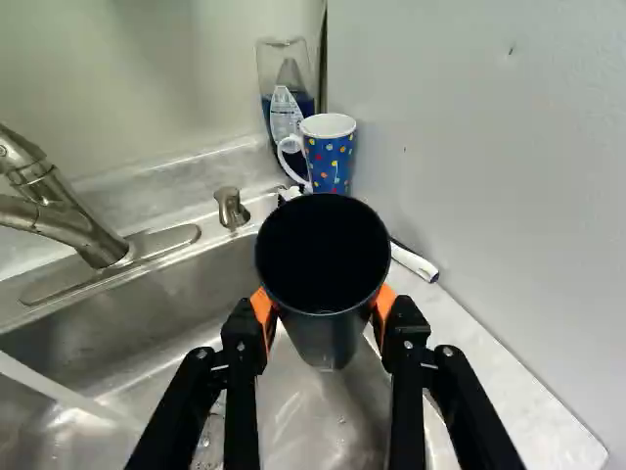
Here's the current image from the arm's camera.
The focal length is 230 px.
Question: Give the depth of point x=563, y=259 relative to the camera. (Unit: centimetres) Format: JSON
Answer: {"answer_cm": 19.4}

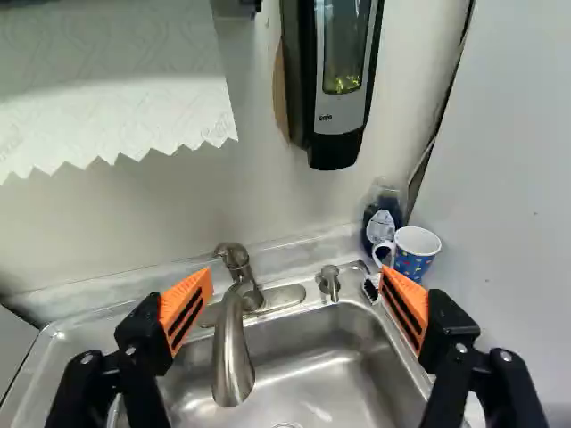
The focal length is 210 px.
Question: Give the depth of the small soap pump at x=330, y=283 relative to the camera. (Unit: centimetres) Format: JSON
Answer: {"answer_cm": 48.4}

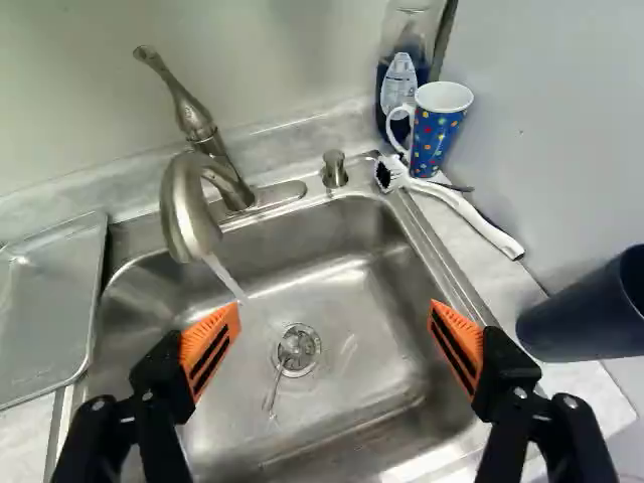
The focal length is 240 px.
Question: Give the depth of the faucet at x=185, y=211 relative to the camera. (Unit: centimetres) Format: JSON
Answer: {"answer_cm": 21.9}

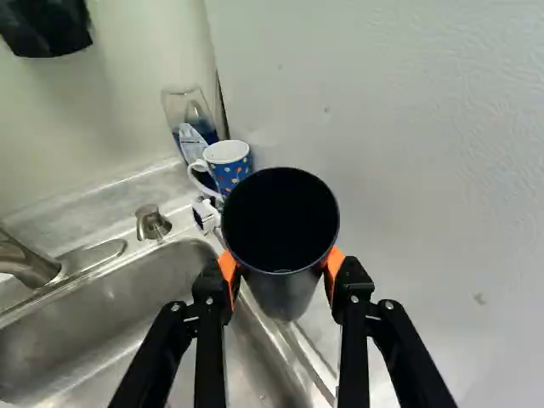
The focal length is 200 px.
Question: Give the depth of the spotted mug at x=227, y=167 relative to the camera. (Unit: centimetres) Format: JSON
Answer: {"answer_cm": 36.7}

